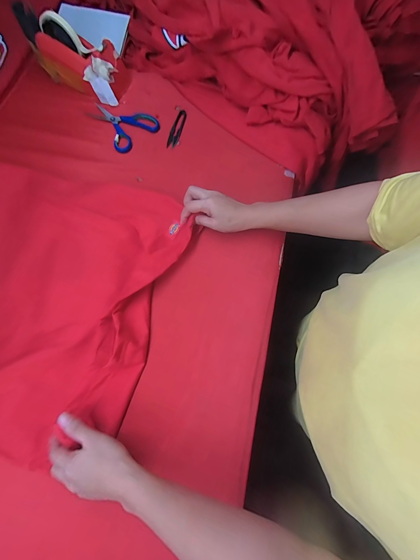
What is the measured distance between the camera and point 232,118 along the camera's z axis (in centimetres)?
54.7

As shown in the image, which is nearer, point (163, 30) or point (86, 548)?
point (86, 548)

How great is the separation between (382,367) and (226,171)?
438mm

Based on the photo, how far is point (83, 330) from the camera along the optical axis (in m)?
0.413

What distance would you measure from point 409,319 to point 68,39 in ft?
2.553

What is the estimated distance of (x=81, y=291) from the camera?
1.411 feet

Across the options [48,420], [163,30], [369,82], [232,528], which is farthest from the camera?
[163,30]

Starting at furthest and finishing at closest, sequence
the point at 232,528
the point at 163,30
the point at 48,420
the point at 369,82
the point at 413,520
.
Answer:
the point at 163,30, the point at 369,82, the point at 48,420, the point at 232,528, the point at 413,520

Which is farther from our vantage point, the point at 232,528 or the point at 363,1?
the point at 363,1

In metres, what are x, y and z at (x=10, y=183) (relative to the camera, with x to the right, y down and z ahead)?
(-0.406, -0.196, 0.500)

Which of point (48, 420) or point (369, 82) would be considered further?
point (369, 82)

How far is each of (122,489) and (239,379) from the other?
222 mm

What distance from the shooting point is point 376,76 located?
0.451 metres

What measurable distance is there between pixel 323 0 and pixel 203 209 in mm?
438

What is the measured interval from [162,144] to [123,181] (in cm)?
12.8

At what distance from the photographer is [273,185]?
506mm

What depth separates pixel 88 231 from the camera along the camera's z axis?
1.494 ft

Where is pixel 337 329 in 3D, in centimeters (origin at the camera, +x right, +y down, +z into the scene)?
(14.8, 5.8, 28.6)

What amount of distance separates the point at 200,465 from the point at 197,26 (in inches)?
31.42

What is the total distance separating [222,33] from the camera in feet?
1.534

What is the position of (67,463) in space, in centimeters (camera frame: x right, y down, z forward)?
(-18.4, 23.8, 31.9)

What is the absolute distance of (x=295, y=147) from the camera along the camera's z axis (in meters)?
0.507

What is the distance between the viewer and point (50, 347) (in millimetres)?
405
